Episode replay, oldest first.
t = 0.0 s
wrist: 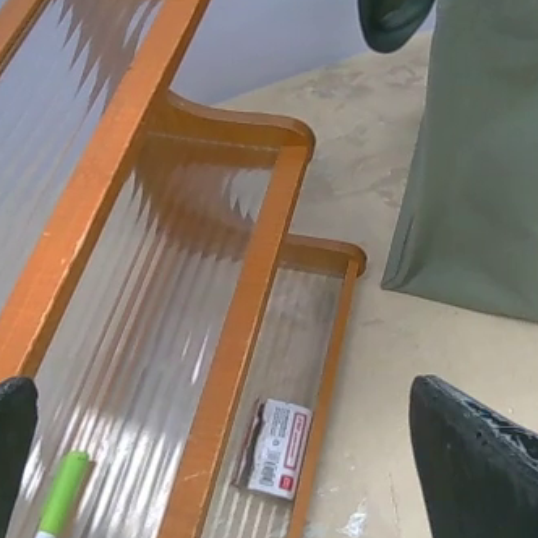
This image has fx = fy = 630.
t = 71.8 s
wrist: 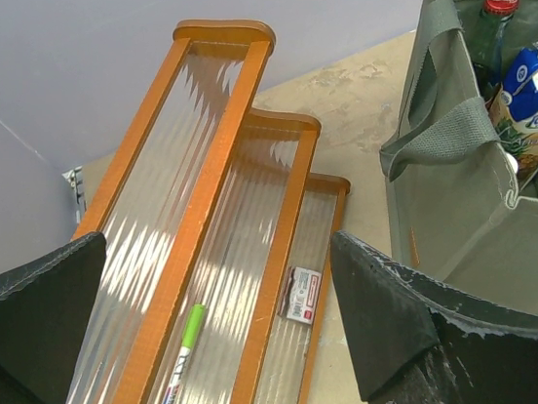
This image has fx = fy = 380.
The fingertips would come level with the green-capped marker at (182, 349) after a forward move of 4 centimetres.
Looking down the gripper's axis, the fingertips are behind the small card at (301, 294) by 14 centimetres.
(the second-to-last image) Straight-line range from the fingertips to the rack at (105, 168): 14 centimetres.
